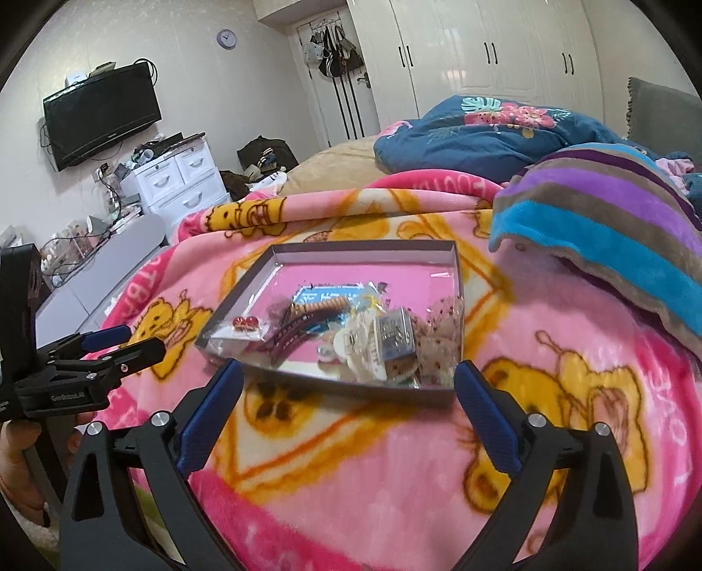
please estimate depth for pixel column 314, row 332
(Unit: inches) 12.8 inches
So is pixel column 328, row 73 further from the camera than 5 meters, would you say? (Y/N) N
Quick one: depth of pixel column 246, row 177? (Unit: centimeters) 174.8 centimeters
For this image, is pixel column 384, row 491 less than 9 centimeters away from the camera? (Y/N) N
